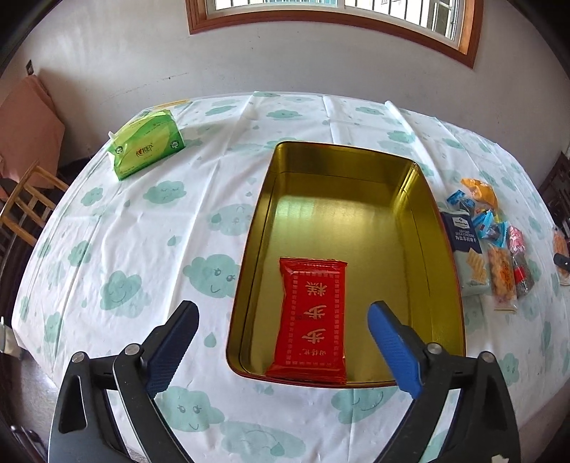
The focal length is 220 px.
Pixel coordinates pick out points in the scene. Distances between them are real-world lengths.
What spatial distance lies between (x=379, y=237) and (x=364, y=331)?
0.340 feet

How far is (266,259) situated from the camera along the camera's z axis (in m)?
0.21

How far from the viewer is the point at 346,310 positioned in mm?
182

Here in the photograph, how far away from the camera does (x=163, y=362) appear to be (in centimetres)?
6.7

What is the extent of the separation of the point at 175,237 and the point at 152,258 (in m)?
0.04

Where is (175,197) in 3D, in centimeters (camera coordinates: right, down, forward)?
(-14.3, -5.8, 26.0)

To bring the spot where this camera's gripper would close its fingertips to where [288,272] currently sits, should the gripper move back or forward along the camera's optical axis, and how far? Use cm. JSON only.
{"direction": "forward", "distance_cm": 5.5}

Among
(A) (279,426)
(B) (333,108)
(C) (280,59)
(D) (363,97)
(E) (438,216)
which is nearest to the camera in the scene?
(A) (279,426)

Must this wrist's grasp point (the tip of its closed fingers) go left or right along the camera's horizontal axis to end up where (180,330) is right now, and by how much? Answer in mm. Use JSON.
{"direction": "left", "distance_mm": 46}

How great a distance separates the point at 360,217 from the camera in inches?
9.34

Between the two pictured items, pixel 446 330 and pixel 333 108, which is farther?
pixel 333 108

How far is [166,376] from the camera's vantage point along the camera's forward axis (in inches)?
2.66

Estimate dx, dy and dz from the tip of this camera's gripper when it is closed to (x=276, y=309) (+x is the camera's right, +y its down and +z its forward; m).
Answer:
(-0.006, 0.023, 0.053)

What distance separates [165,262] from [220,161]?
164 millimetres

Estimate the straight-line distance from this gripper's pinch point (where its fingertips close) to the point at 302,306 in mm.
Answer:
45

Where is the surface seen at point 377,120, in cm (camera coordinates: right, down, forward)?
(19.7, -25.5, 38.0)

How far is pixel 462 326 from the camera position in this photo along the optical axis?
117 millimetres

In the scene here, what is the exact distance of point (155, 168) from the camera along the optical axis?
295 mm

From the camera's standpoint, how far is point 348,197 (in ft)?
0.83

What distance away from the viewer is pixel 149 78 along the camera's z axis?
0.87 meters

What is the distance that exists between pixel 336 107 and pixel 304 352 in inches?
18.41

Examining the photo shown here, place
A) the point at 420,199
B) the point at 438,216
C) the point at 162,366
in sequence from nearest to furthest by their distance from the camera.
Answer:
the point at 162,366
the point at 438,216
the point at 420,199

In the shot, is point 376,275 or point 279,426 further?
point 376,275

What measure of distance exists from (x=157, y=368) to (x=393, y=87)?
1.32m

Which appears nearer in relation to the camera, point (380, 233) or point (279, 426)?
point (279, 426)

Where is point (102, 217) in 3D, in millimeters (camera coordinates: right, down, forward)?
(-276, -37, 249)

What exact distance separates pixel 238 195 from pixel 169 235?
95 millimetres
